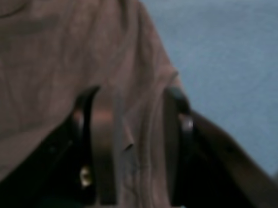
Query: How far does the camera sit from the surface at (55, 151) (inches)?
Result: Somewhere near 3.1 in.
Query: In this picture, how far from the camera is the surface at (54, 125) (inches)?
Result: The surface at (54, 125) sits about 8.8 in away.
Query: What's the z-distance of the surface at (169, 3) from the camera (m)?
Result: It's about 0.234 m away.
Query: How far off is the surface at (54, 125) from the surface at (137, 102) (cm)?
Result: About 7.0 cm.
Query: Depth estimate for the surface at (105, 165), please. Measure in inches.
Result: It's 3.4 in away.
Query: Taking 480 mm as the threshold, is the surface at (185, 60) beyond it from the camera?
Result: no
